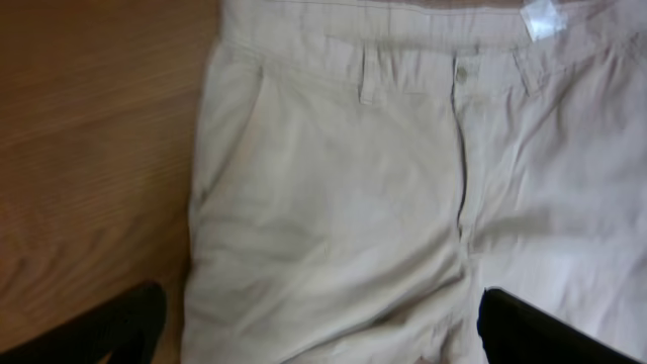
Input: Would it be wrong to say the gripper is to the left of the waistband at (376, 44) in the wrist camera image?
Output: no
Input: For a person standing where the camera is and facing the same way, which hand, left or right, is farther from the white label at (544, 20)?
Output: left
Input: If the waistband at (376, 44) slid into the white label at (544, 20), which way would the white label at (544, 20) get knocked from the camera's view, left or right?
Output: right
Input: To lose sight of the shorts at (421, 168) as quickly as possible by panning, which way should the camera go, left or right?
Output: left
